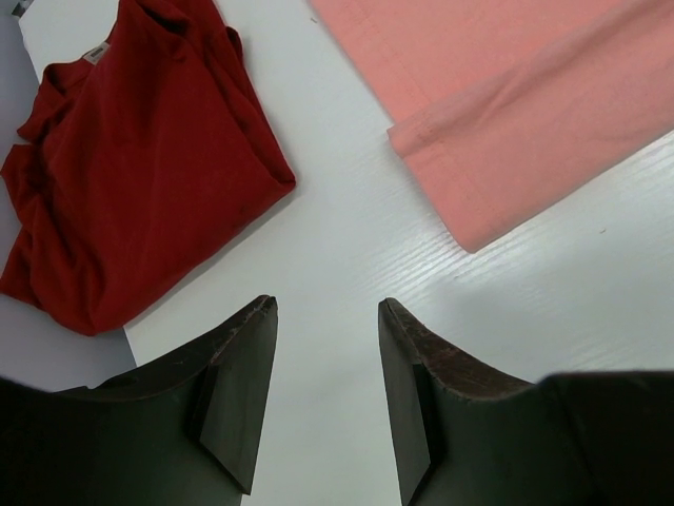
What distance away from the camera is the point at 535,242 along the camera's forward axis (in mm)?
225

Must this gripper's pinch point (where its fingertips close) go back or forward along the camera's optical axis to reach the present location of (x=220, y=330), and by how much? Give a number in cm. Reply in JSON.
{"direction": "back", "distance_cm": 4.1}

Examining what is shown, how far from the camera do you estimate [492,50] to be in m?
0.231

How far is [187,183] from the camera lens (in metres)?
0.281

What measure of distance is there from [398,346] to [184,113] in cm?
26.4

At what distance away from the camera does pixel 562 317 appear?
219mm

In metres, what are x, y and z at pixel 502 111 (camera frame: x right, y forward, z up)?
(0.088, 0.222, 0.080)

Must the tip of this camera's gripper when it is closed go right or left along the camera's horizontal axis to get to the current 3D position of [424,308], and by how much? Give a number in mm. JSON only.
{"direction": "right", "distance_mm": 58}

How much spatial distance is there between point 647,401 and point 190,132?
302 mm

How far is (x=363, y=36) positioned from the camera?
26.6cm

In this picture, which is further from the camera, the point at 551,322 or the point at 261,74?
the point at 261,74

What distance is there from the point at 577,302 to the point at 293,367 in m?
0.184

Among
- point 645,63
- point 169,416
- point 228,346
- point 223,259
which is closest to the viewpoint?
point 169,416

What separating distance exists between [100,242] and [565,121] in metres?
0.353

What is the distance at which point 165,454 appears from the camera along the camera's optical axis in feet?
0.203

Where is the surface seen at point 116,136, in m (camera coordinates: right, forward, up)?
(-0.181, 0.330, 0.099)

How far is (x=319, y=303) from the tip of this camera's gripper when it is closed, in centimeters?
13.4

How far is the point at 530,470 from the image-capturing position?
38 millimetres

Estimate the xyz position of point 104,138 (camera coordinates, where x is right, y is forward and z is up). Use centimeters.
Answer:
(-19.4, 33.7, 9.9)

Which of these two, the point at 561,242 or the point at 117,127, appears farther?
the point at 117,127

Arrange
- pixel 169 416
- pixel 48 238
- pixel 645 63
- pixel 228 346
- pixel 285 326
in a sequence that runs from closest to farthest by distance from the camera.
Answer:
1. pixel 169 416
2. pixel 228 346
3. pixel 645 63
4. pixel 285 326
5. pixel 48 238

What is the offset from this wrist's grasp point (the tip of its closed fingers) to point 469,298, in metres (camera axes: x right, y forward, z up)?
(0.081, 0.091, -0.007)

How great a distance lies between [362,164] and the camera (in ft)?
0.884

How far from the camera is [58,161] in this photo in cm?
34.6

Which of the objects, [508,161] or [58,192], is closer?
[508,161]

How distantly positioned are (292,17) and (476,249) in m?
0.210

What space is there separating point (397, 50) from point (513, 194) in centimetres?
11.7
